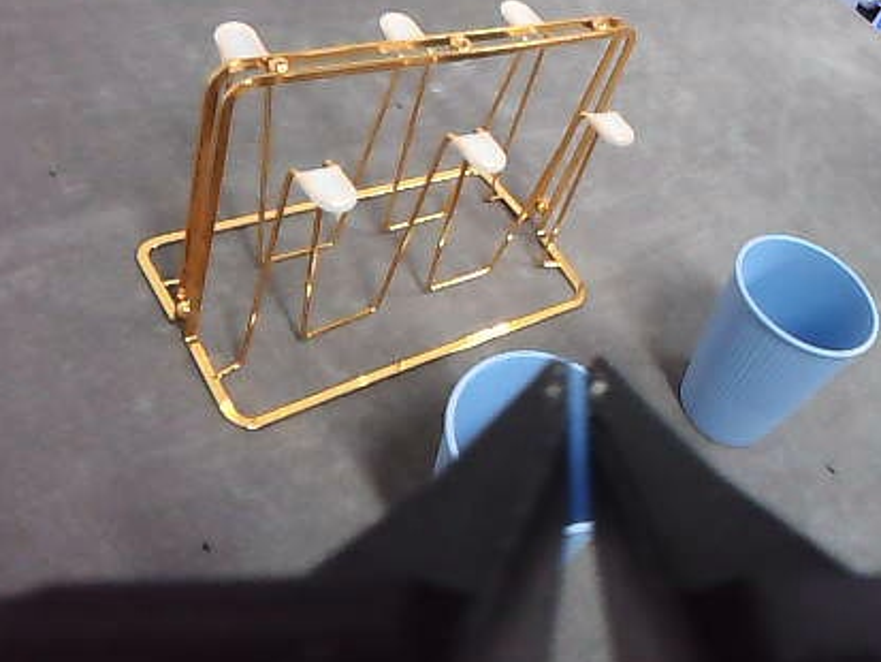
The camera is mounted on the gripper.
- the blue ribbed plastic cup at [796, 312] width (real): 2.8 inches.
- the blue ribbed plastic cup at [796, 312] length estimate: 4.8 inches.
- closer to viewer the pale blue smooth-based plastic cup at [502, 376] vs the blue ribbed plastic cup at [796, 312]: The pale blue smooth-based plastic cup.
